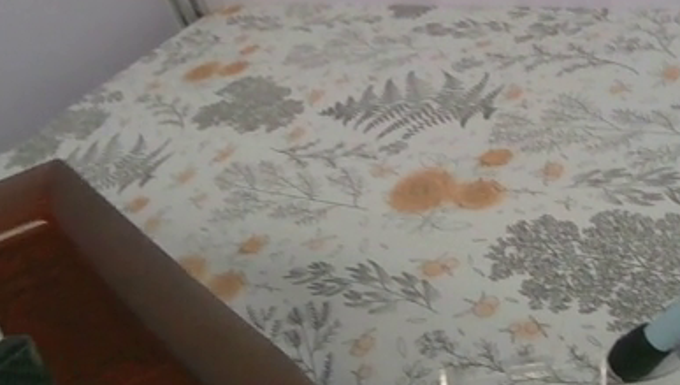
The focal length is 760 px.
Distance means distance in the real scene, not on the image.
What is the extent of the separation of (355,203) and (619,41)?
0.252 m

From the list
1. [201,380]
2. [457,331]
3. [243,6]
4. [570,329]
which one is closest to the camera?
[201,380]

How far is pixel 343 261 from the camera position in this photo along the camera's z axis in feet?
1.567

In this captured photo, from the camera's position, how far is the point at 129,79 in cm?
83.3

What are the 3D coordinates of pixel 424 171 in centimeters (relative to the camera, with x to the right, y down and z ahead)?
(6.0, -1.5, 52.4)

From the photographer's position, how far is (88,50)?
0.890m

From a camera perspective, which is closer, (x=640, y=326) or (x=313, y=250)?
(x=640, y=326)

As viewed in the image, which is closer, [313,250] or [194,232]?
[313,250]

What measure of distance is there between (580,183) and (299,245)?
7.29 inches

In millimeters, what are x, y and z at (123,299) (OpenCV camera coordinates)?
(-61, 30, 225)

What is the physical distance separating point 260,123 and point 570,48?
268mm

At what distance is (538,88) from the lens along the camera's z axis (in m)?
0.561

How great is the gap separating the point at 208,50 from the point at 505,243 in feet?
1.619

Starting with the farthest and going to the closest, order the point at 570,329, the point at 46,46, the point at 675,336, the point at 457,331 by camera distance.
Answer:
the point at 46,46
the point at 457,331
the point at 570,329
the point at 675,336

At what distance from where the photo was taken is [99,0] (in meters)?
0.888

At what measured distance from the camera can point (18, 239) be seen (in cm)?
21.6

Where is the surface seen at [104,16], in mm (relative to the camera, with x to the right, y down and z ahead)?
(-274, -207, 897)

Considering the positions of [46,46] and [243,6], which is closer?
[46,46]

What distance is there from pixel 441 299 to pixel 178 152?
321mm

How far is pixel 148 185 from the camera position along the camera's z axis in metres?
0.633

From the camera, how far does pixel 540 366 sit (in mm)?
367

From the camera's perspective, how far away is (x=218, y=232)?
54.5 centimetres

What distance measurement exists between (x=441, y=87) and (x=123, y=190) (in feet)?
0.897
